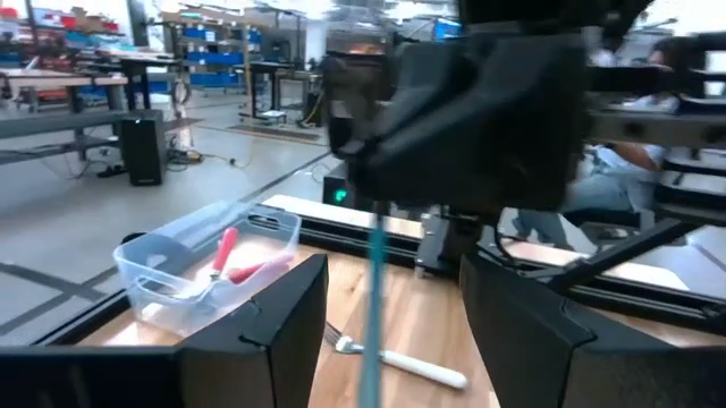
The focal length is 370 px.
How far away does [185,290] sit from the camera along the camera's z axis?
36.6 centimetres

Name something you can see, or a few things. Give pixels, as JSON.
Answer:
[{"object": "teal fork", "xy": [374, 297]}]

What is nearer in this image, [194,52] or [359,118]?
[359,118]

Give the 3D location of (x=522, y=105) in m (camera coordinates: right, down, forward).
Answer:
(0.050, -0.032, 0.117)

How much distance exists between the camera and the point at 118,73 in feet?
11.371

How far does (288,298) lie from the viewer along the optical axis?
0.242ft

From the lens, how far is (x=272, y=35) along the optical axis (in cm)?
528.6

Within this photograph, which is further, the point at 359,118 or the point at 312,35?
the point at 312,35

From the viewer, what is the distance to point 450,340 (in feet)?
1.392

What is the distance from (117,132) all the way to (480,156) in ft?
12.174

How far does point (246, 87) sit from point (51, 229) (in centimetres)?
372.8

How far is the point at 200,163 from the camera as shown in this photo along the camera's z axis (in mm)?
3922

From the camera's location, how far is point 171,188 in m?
3.183

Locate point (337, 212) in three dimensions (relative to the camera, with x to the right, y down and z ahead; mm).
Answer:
(-56, 11, 736)

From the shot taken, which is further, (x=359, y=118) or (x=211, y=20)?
(x=211, y=20)

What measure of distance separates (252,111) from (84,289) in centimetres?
429.0

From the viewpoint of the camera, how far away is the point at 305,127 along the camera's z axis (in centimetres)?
569.4

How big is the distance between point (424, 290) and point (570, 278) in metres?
0.203
